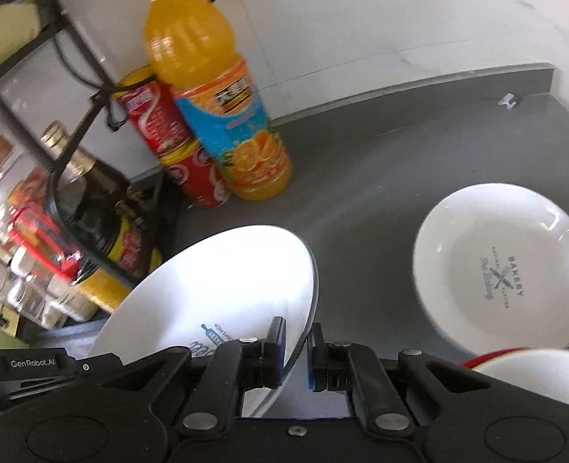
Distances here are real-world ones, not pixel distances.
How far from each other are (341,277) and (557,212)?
0.215 metres

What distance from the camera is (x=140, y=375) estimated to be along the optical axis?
75 millimetres

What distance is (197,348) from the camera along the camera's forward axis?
193mm

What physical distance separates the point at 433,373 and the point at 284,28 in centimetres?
34.7

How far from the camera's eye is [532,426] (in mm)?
41

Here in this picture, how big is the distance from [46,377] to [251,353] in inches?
5.47

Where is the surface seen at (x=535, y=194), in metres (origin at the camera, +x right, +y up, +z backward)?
(0.227, 0.037, -0.231)

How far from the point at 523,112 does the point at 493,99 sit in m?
0.047

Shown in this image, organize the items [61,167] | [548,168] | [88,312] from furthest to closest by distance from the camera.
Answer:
[88,312] → [548,168] → [61,167]

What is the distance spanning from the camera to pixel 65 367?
146mm

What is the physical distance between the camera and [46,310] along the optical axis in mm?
358

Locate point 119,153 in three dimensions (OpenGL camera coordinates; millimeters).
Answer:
(-226, 108, -398)

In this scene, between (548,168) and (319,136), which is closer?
(548,168)

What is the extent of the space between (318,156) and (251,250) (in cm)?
23.8

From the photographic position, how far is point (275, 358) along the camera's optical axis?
97 mm

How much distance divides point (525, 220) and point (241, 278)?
253mm

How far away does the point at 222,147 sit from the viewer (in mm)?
316

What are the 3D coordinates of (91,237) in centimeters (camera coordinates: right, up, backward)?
(-17.5, -0.3, -25.9)

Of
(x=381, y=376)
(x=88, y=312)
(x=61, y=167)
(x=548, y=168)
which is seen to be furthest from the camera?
(x=88, y=312)

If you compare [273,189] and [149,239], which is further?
[273,189]

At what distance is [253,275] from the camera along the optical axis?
0.193m

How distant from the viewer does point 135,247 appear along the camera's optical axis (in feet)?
1.018

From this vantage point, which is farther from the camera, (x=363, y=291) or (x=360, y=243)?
(x=360, y=243)
